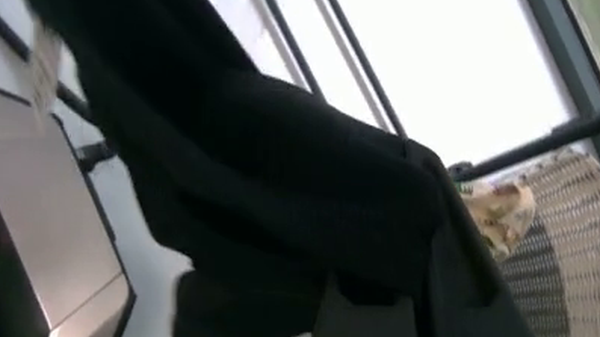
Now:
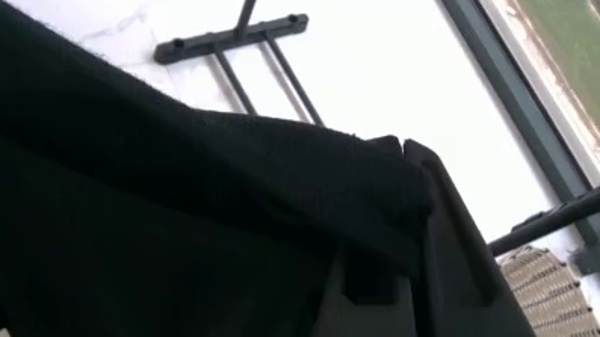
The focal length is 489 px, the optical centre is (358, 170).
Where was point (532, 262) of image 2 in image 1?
[568, 166]
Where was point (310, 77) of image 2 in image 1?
out of view
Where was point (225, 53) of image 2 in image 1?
out of view
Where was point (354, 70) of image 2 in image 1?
out of view
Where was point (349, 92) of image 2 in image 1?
out of view
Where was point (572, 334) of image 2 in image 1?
out of view
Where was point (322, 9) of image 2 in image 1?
out of view
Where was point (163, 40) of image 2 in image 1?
out of view
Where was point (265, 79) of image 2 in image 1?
out of view
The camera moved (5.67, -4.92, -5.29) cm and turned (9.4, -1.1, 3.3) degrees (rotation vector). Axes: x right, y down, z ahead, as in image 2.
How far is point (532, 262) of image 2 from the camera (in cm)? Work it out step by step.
Same point in image 1: (568, 166)
Lens distortion: small
Without the rotation = (568, 166) rotated by (-9.4, 1.1, -3.3) degrees = (583, 234)
Disparity in x = 583 - 532 = 51 px
Pixels from centre = 583 - 358 = 225 px
Depth = (focal length · move right - pixels from centre · move ahead) / disparity = (489 · 5.67 - 225 · (-5.29)) / 51 = (2772.63 - (-1190.25)) / 51 = 3962.88 / 51 = 77.7 cm
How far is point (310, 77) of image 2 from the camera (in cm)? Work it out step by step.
Same point in image 1: out of view, so can't triangulate
Depth ≈ 120.8 cm
